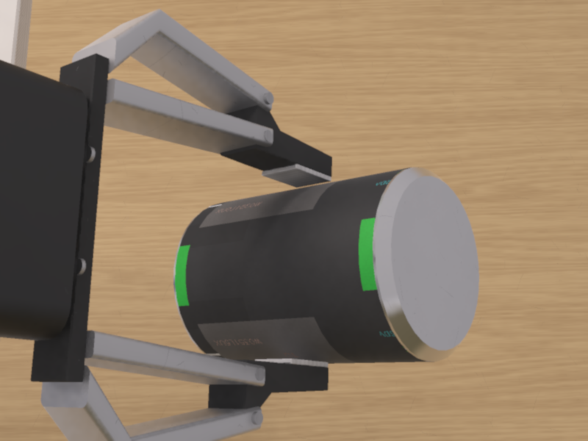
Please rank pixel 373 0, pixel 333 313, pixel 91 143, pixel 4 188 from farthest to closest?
pixel 373 0, pixel 333 313, pixel 91 143, pixel 4 188

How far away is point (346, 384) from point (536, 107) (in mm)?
615

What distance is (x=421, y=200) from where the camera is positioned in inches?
12.21

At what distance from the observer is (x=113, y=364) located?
0.829 feet

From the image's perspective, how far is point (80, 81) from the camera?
0.259m

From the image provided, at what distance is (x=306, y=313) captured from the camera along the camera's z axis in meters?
0.311

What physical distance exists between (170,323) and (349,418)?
33.0cm

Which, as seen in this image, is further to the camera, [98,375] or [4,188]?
[98,375]

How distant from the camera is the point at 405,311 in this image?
0.292 m

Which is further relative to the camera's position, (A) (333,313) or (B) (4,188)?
(A) (333,313)

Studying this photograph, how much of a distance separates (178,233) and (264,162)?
3.654 feet

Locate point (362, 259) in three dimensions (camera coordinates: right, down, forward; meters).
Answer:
(0.024, 0.014, 0.292)

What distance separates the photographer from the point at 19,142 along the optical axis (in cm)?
22.8

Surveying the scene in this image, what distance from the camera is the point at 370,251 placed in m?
0.290

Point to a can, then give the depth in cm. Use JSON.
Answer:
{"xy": [331, 273], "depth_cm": 30.0}

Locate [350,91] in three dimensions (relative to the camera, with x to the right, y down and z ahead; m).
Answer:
(0.104, -0.236, 1.525)

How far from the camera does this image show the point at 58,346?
9.45 inches

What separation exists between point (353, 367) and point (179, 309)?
1.024 metres
